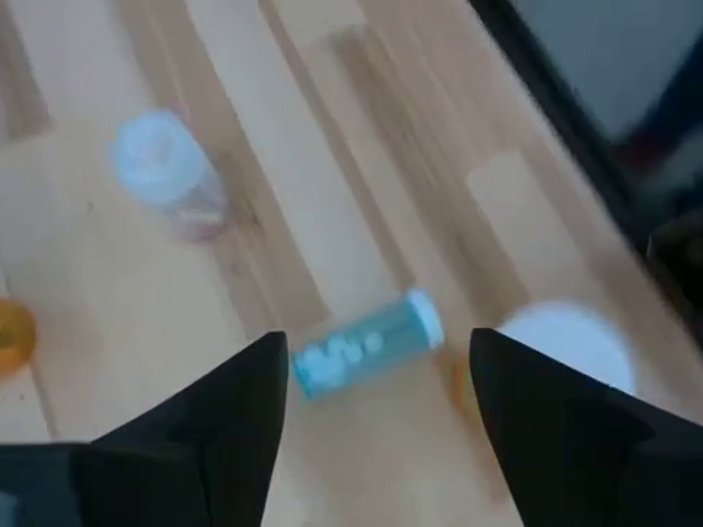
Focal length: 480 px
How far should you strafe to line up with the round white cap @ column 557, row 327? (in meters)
0.059m to the right
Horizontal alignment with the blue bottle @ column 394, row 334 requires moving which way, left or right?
Right
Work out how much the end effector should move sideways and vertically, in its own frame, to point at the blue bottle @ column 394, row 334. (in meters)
0.015m to the right, then 0.036m down
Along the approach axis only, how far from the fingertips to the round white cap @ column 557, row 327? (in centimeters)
Approximately 3.5cm
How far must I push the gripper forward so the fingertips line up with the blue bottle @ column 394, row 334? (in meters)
Approximately 0.076m
